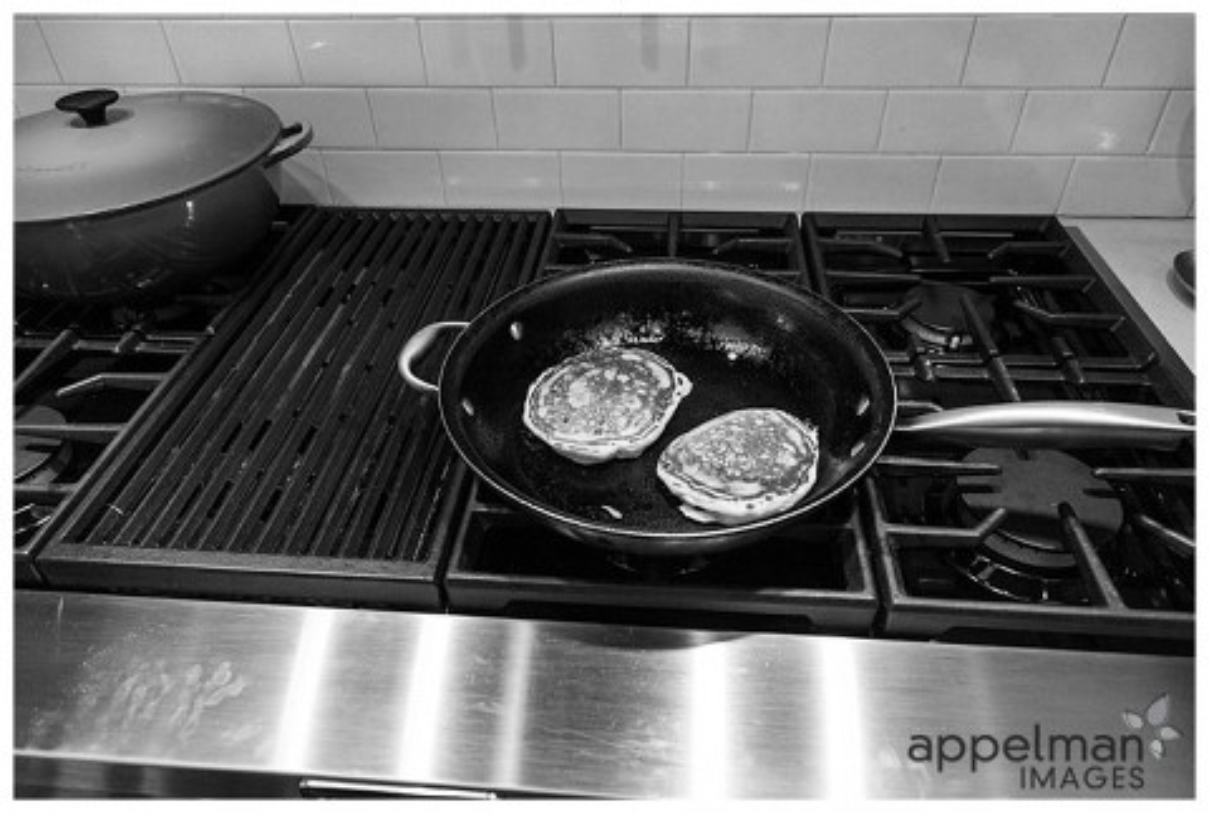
How far does the pancake at x=605, y=403 extend at its longest (inches)? Don't use digits.
five inches

What would a ruler say the burner cap at x=1041, y=494 is, lengthwise (inches)? Don't use digits.
five inches

How far off is the pancake at x=605, y=403 from the pot lid at x=132, y=149 (inches)? Don't use digits.
eighteen inches

